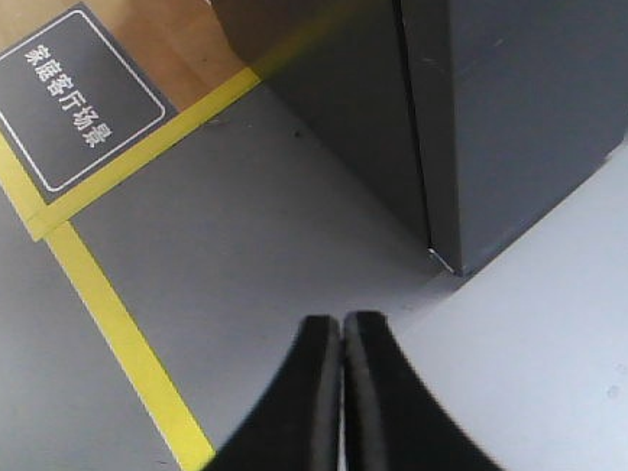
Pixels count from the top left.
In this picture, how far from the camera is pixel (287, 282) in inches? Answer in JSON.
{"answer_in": 47.2}
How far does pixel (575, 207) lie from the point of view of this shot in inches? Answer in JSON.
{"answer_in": 45.2}
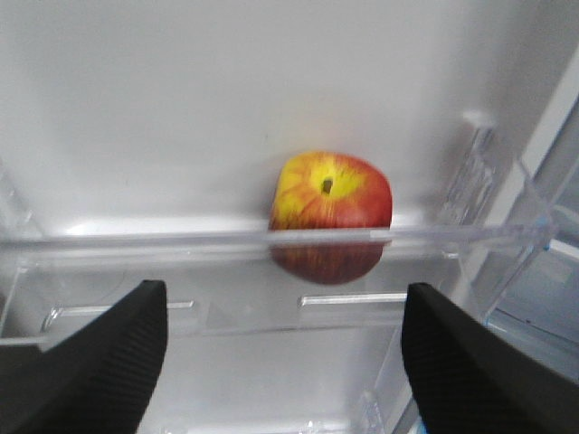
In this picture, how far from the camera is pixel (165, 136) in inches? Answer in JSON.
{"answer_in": 9.8}
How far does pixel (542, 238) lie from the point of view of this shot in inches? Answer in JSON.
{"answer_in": 8.6}
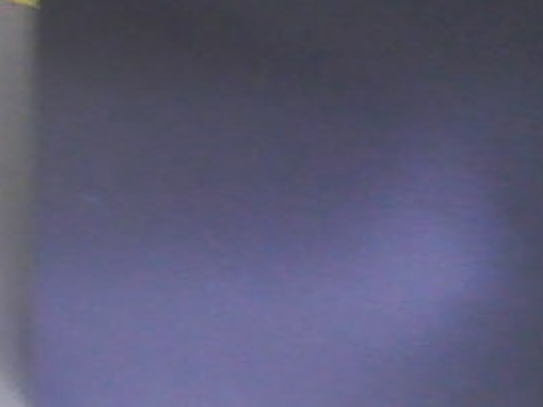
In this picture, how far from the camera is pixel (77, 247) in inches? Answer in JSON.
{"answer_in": 25.2}
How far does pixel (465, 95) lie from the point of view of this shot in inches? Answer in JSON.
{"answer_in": 14.5}
